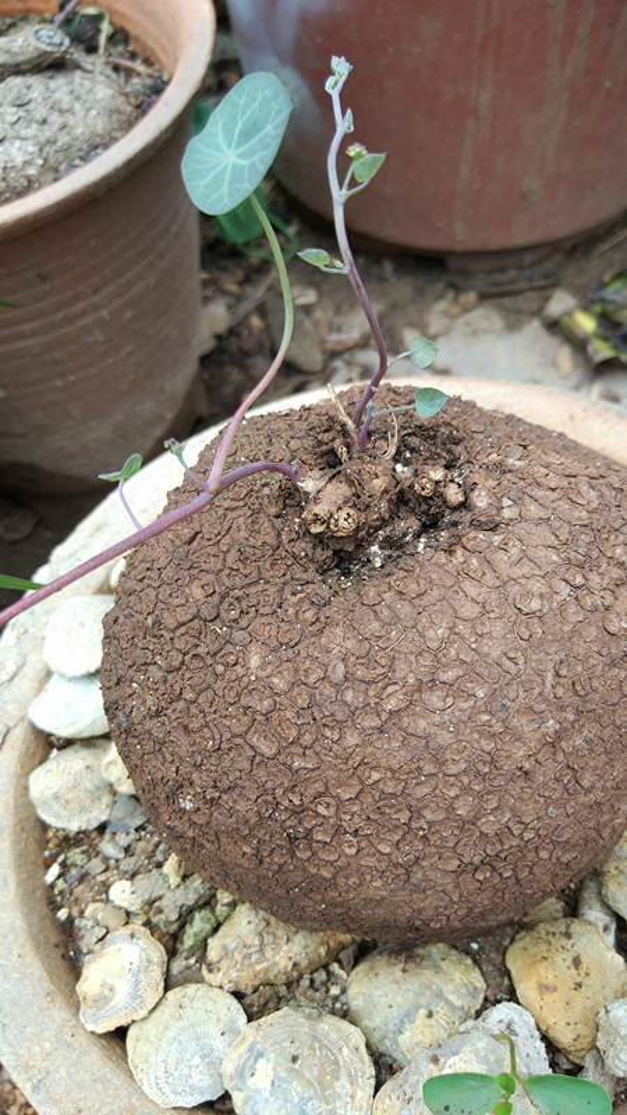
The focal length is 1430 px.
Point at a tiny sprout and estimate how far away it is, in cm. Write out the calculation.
Pixel: (120, 480)
Edges: (131, 453), (135, 528)
Apparent size = √((135 − 131)² + (528 − 453)²) = 75 px
True size ≈ 2.1 cm
Distance = focal length × true size ÷ apparent size = 1430 × 2.1 ÷ 75 = 40.0 cm
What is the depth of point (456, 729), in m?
0.399
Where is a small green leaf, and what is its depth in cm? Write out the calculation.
Pixel: (237, 144)
Edges: (198, 208), (276, 77)
Apparent size = √((276 − 198)² + (208 − 77)²) = 152 px
True size ≈ 4.3 cm
Distance = focal length × true size ÷ apparent size = 1430 × 4.3 ÷ 152 = 40.5 cm
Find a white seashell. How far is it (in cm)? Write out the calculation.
Pixel: (413, 997)
Edges: (349, 1016), (481, 976)
Apparent size = √((481 − 349)² + (1016 − 976)²) = 138 px
True size ≈ 4.4 cm
Distance = focal length × true size ÷ apparent size = 1430 × 4.4 ÷ 138 = 45.6 cm
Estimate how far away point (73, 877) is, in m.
0.500
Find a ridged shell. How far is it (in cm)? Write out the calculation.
Pixel: (184, 1044)
Edges: (151, 1098), (220, 988)
Apparent size = √((220 − 151)² + (1098 − 988)²) = 130 px
True size ≈ 4.1 cm
Distance = focal length × true size ÷ apparent size = 1430 × 4.1 ÷ 130 = 45.1 cm
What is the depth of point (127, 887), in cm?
49.4
